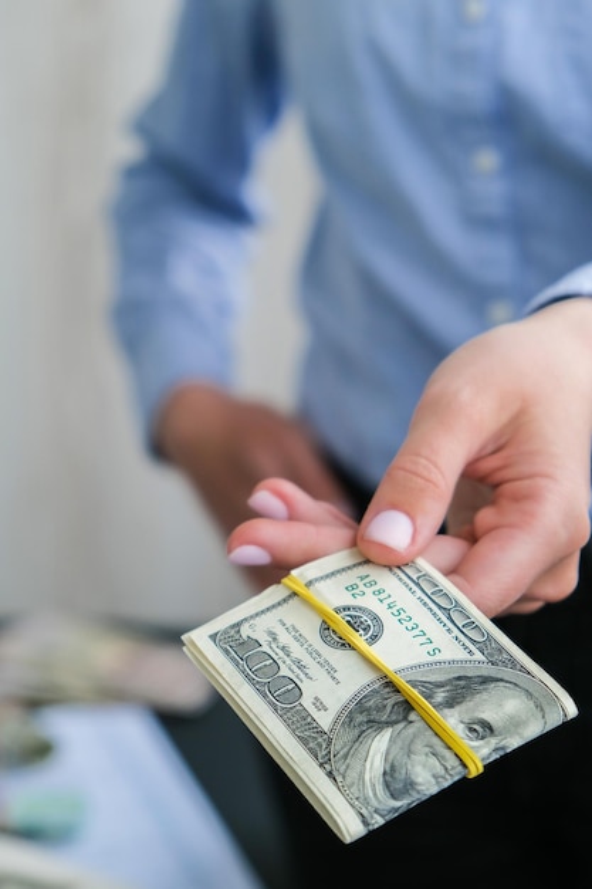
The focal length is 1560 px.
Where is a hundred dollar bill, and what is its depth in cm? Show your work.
Position in the image: (359, 699)
Edges: (186, 651), (572, 716)
Size in pixels = √((572 − 186)² + (716 − 651)²) = 391 px
Actual size ≈ 10.1 cm
Depth = focal length × actual size / size in pixels = 1560 × 10.1 / 391 = 40.3 cm
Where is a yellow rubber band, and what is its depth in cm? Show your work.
Position in the image: (393, 678)
Edges: (288, 574), (481, 771)
Size in pixels = √((481 − 288)² + (771 − 574)²) = 276 px
Actual size ≈ 6.9 cm
Depth = focal length × actual size / size in pixels = 1560 × 6.9 / 276 = 39.0 cm
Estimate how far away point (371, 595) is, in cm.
42.3
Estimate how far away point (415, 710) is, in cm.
39.5
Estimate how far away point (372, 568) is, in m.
0.426
